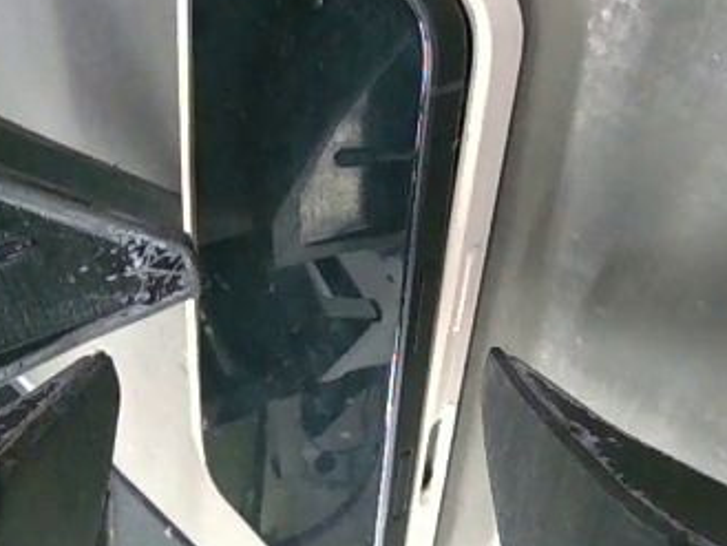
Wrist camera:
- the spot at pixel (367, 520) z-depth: 18.2 cm
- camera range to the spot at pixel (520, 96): 14.4 cm
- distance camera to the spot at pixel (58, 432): 11.0 cm
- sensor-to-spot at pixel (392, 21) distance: 13.2 cm
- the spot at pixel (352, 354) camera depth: 16.8 cm
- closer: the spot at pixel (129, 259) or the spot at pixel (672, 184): The spot at pixel (672, 184)
